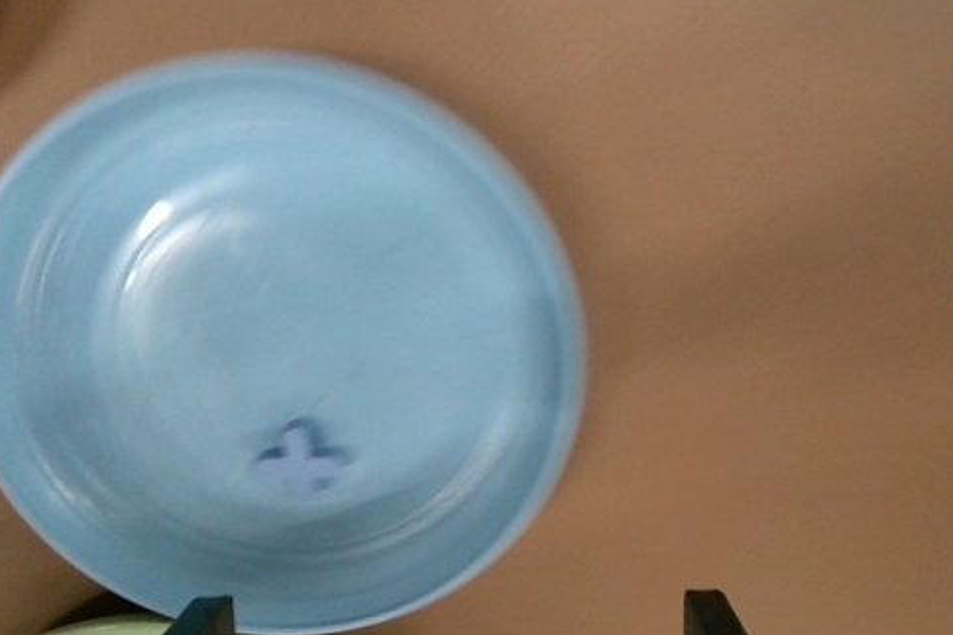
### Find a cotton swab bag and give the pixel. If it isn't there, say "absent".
absent

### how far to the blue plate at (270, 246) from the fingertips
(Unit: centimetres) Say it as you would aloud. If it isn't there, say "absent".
Fourteen centimetres

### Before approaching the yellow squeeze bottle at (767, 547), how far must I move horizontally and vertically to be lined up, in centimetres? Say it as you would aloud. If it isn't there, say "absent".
absent

